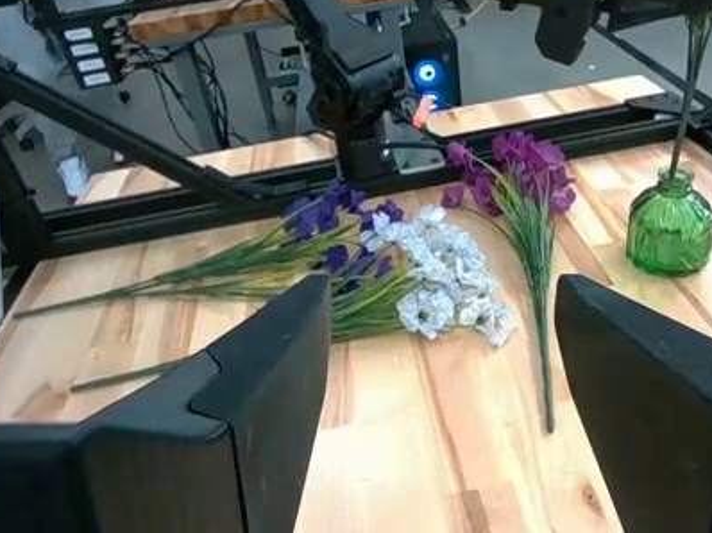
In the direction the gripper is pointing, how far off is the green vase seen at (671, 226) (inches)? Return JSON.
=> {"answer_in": 12.8}
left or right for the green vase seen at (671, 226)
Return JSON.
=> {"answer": "right"}
